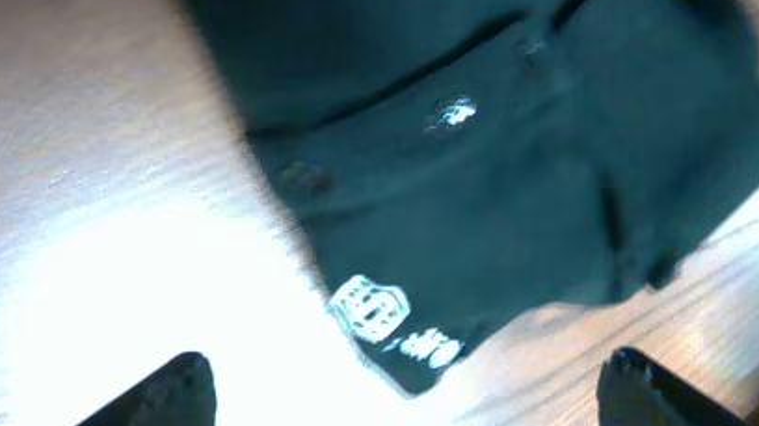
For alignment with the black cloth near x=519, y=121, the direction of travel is right.
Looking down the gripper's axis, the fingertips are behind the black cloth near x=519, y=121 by 0.119 m.
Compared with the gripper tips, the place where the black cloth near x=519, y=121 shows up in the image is higher.
